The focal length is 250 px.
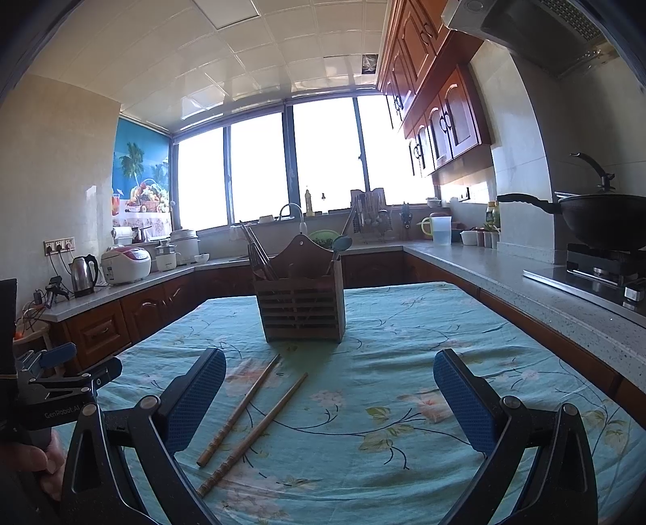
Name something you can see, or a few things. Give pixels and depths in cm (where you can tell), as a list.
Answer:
- wok (606,218)
- wooden utensil holder (302,301): 41.1 cm

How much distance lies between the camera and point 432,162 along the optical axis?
1.389 metres

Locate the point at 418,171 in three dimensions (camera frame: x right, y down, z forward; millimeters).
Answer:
(705, -820, 1733)

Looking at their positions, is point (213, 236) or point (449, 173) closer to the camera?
point (449, 173)

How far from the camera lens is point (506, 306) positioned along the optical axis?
402 millimetres

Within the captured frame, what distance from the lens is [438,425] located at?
0.621ft

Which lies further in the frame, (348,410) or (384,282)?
(384,282)

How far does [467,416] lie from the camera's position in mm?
68

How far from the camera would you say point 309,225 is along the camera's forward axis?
77.94 inches

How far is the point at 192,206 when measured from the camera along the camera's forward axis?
2184 millimetres

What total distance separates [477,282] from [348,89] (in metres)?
2.193

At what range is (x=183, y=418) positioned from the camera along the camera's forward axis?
6.2 centimetres

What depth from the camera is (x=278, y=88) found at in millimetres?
1707

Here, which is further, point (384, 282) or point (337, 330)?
point (384, 282)

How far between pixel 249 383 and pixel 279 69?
2079 mm

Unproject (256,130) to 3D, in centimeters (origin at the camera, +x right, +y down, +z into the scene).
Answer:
(-69.0, -140.4, 202.3)

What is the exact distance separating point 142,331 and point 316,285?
118.4 cm

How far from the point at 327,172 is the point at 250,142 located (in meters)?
0.827
